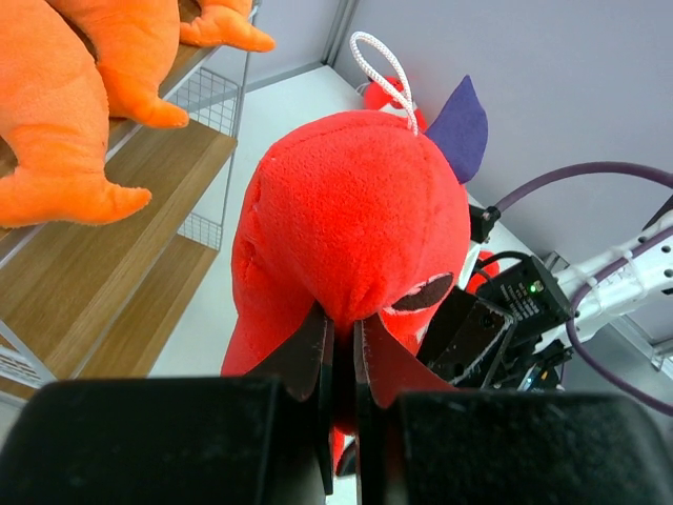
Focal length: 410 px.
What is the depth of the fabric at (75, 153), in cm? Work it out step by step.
True span ≈ 7.5 cm
Opposite edges: (75, 35), (75, 221)
Span in the image = 221 - 35 = 186 px
Distance from the camera = focal length × true span / span in the image = 410 × 7.5 / 186 = 16.5 cm
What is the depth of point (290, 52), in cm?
92.9
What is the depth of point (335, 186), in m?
0.116
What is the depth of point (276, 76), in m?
0.941
